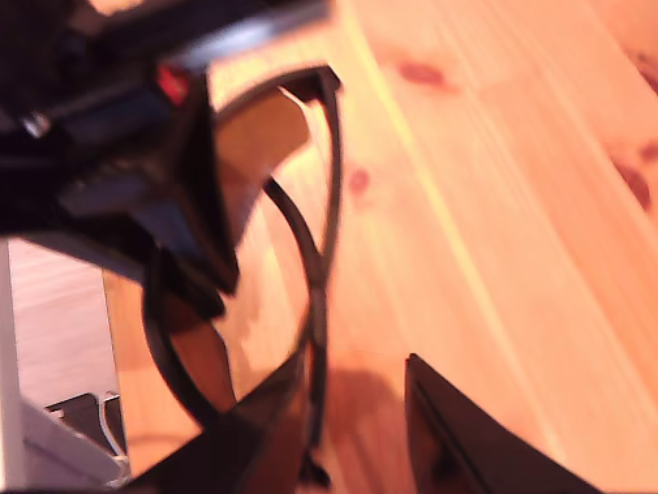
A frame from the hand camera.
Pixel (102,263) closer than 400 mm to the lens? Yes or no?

Yes

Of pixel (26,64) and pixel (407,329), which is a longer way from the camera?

It would be pixel (407,329).

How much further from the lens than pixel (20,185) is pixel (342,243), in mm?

Estimated 145 mm.

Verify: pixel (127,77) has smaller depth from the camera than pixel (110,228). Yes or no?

Yes

